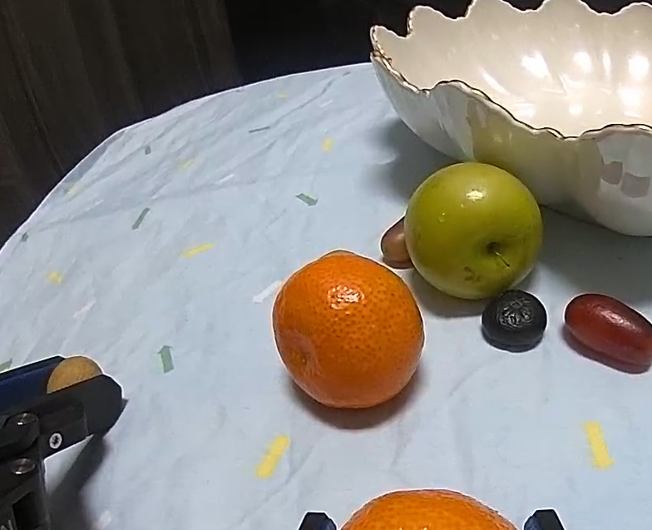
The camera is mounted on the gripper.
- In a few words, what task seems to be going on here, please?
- Picking up fruit, perhaps for a bowl.
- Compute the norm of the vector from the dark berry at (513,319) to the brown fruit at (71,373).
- around 155 mm
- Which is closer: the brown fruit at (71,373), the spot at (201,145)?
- the brown fruit at (71,373)
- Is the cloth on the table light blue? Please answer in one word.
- Yes
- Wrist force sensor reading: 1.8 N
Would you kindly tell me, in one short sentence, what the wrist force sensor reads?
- The wrist force sensor reads 1.8 N.
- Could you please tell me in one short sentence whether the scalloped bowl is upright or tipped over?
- The scalloped bowl is upright.
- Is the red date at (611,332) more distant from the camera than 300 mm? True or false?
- false
